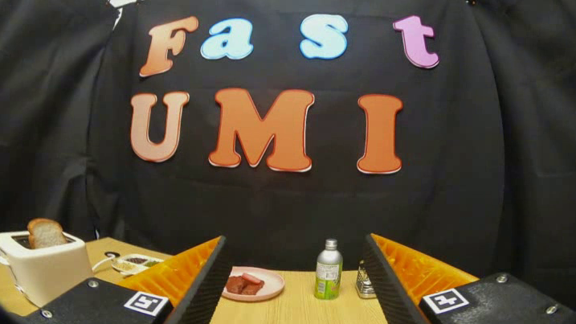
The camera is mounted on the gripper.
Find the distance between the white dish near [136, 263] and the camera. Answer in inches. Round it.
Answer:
25 in.
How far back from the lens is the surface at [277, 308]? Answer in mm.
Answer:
528 mm.
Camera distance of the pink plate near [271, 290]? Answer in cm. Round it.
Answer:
61 cm.
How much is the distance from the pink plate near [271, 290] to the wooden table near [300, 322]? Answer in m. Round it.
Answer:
0.17 m.
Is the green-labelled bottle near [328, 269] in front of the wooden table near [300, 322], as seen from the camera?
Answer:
Nope.
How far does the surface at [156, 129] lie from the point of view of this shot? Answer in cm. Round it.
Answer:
100 cm.
